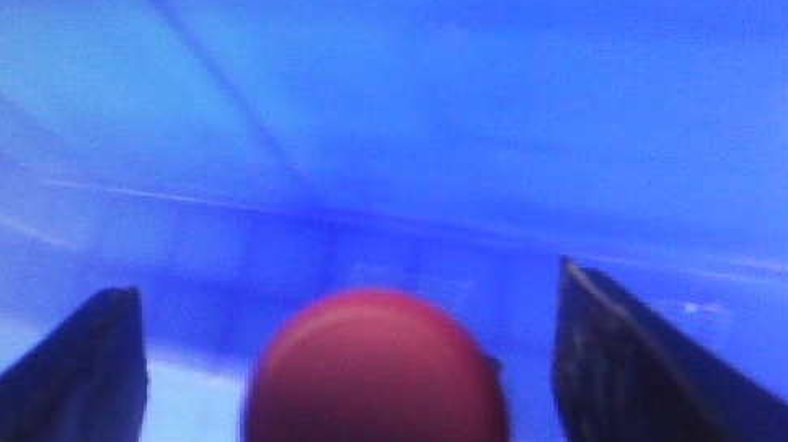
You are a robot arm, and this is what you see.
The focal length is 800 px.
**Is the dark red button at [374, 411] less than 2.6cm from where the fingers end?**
Yes

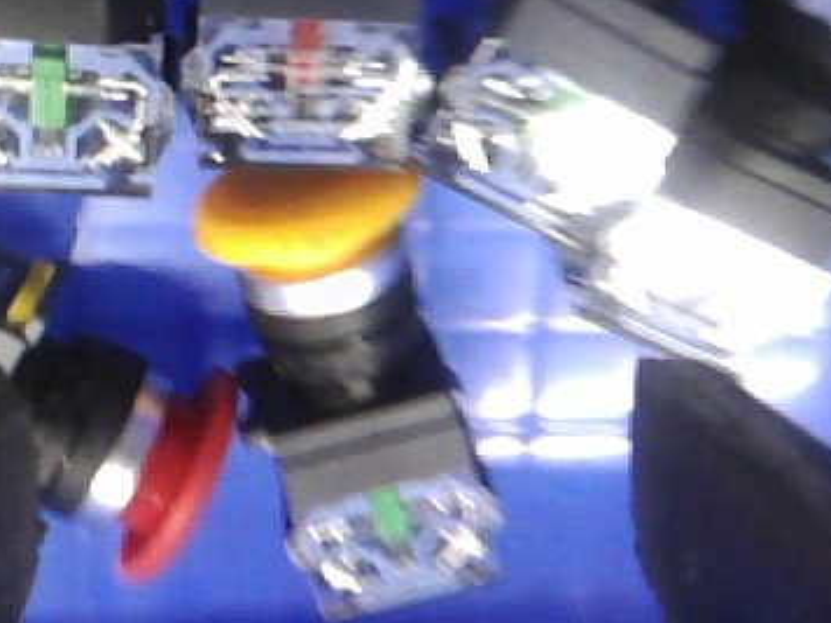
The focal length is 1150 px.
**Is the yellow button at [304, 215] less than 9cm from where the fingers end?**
Yes

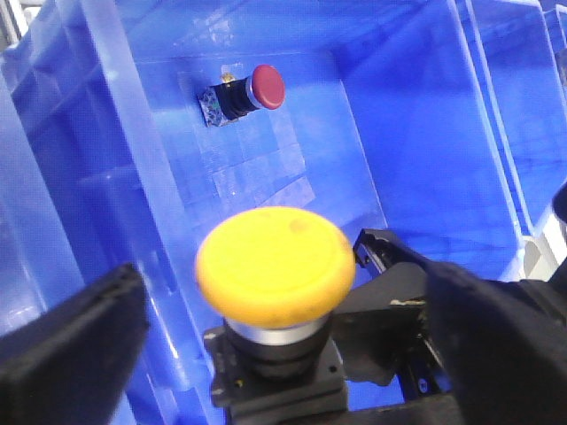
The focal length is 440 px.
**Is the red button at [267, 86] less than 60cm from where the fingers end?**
Yes

